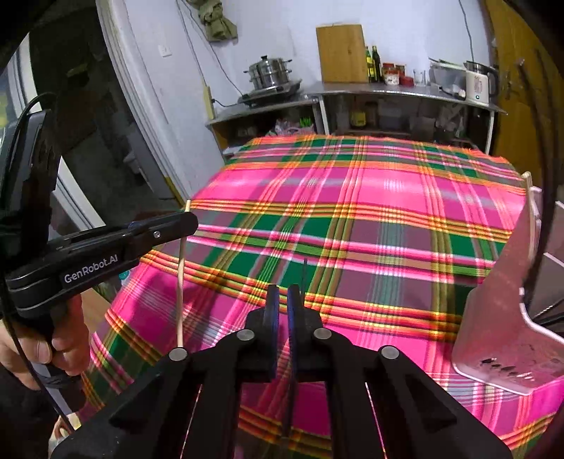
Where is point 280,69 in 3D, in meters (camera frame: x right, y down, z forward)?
(0.002, -0.986, 1.008)

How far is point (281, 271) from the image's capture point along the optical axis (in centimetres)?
25.4

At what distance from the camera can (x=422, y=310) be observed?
0.17 metres

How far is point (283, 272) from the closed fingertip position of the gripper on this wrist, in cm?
12.4

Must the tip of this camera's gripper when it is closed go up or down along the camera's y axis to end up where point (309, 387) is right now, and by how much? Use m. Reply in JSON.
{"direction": "down", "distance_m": 0.095}

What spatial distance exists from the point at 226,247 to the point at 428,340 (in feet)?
0.92

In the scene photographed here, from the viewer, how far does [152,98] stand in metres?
0.85

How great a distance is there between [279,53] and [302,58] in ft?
0.56

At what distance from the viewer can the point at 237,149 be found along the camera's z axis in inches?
54.27

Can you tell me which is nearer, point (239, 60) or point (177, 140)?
point (177, 140)

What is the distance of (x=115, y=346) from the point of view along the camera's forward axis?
220mm

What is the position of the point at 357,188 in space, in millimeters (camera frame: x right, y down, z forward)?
(119, -75, 315)

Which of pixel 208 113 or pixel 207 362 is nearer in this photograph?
pixel 207 362

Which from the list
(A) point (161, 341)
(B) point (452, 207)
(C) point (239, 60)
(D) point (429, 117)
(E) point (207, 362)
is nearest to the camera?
(E) point (207, 362)

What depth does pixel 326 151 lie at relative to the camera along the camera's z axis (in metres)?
0.45

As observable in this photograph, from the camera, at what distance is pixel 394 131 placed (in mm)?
1155

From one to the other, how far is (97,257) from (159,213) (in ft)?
6.86

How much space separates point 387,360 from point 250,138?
1468 millimetres

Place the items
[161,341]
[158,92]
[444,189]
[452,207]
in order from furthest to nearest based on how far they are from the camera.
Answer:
[158,92] → [444,189] → [452,207] → [161,341]

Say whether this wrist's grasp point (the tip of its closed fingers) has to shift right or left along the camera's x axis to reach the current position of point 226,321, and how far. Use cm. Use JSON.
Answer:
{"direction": "left", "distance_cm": 6.0}

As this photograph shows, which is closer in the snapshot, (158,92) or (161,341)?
(161,341)

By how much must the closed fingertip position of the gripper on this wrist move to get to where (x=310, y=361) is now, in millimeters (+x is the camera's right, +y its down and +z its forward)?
(10, 10, -57)

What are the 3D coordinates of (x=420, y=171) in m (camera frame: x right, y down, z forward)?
(0.253, -0.118, 0.319)

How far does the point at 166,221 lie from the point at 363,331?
0.19 m

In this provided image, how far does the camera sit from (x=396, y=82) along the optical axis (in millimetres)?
916

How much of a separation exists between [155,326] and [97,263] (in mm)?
208

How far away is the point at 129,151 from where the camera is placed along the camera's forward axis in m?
2.19
